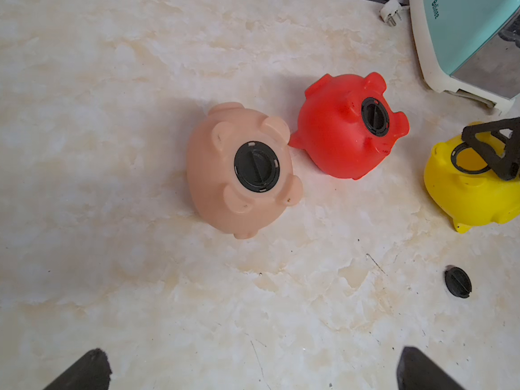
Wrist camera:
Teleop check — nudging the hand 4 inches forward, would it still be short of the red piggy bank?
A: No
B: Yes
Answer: B
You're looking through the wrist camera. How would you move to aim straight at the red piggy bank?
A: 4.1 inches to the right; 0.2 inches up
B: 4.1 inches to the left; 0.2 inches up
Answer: A
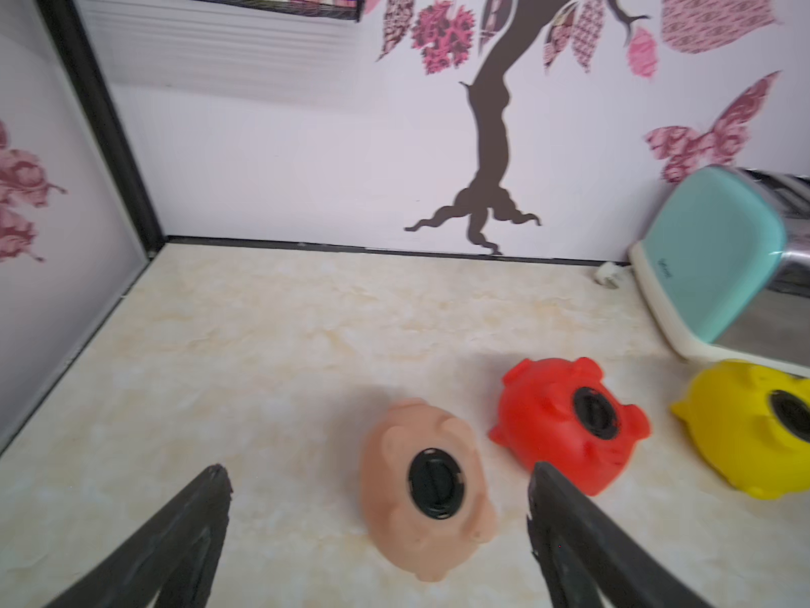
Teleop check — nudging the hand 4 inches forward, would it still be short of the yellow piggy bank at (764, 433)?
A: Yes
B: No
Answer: A
